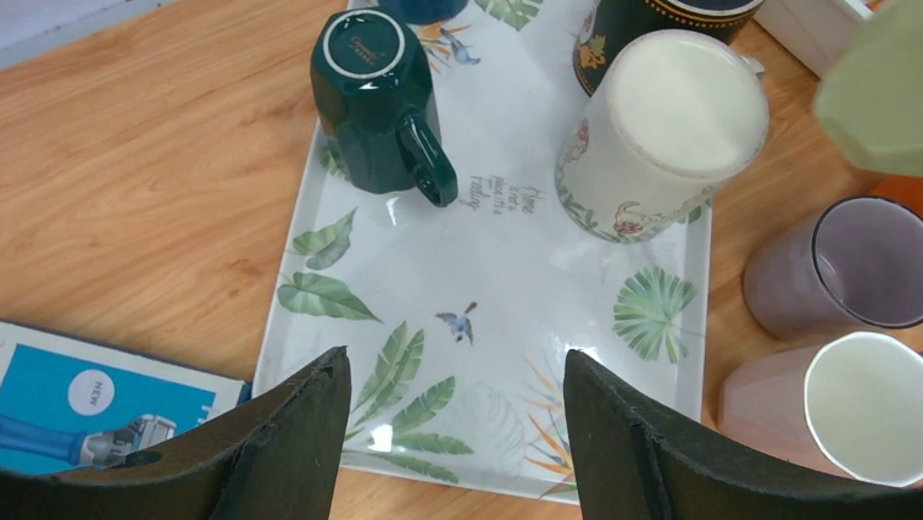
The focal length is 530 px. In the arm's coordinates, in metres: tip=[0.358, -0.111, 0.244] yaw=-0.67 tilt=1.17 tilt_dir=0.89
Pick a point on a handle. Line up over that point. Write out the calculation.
Handle: at (427, 164)
Going straight down, the gripper lands at: (444, 411)
Gap right in the image: about -0.015 m
Gap up in the image: about 0.151 m
Image right, in the arm's axes = (cos(yaw), sin(yaw)) = (cos(-0.67), sin(-0.67)) = (0.784, -0.621)
Image up, in the arm's axes = (-sin(yaw), cos(yaw)) = (0.621, 0.784)
Move = gap right * image right + gap up * image up = -0.015 * (0.784, -0.621) + 0.151 * (0.621, 0.784) = (0.082, 0.128) m
Goal = tip + move = (0.358, -0.111) + (0.082, 0.128) = (0.440, 0.017) m
Distance to move = sqrt(0.082^2 + 0.128^2) = 0.152 m
Lined up to begin with (within 0.02 m)? 0.152 >= 0.02, so no
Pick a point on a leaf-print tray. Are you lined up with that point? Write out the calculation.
Leaf-print tray: at (460, 292)
Going straight down, the gripper lands at: (444, 411)
Gap right in the image: about 0.010 m
Gap up in the image: about 0.086 m
Image right, in the arm's axes = (cos(yaw), sin(yaw)) = (cos(-0.67), sin(-0.67)) = (0.784, -0.621)
Image up, in the arm's axes = (-sin(yaw), cos(yaw)) = (0.621, 0.784)
Move = gap right * image right + gap up * image up = 0.010 * (0.784, -0.621) + 0.086 * (0.621, 0.784) = (0.061, 0.061) m
Goal = tip + move = (0.358, -0.111) + (0.061, 0.061) = (0.419, -0.050) m
Distance to move = sqrt(0.061^2 + 0.061^2) = 0.086 m
Lined up (within 0.02 m)? 0.086 >= 0.02, so no
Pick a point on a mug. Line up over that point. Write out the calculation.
Mug: at (370, 66)
Going straight down, the gripper lands at: (444, 411)
Gap right in the image: about -0.047 m
Gap up in the image: about 0.183 m
Image right, in the arm's axes = (cos(yaw), sin(yaw)) = (cos(-0.67), sin(-0.67)) = (0.784, -0.621)
Image up, in the arm's axes = (-sin(yaw), cos(yaw)) = (0.621, 0.784)
Move = gap right * image right + gap up * image up = -0.047 * (0.784, -0.621) + 0.183 * (0.621, 0.784) = (0.077, 0.173) m
Goal = tip + move = (0.358, -0.111) + (0.077, 0.173) = (0.435, 0.062) m
Distance to move = sqrt(0.077^2 + 0.173^2) = 0.189 m
Lined up to begin with (within 0.02 m)? 0.189 >= 0.02, so no
